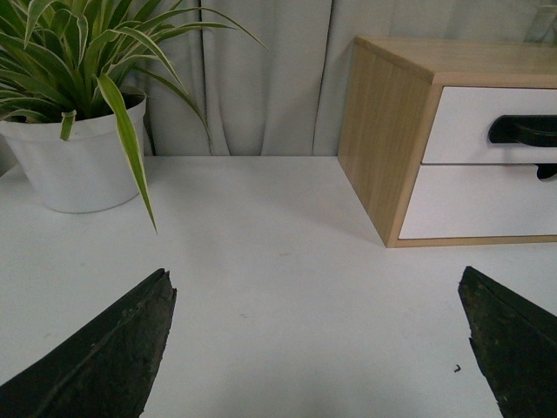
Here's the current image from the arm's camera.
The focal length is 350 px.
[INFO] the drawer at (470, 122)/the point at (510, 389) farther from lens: the drawer at (470, 122)
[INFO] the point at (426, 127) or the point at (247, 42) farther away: the point at (247, 42)
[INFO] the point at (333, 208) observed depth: 20.0 inches
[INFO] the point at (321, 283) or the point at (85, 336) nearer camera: the point at (85, 336)
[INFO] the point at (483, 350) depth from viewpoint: 3.5 inches
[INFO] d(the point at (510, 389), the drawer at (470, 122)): 12.5 inches
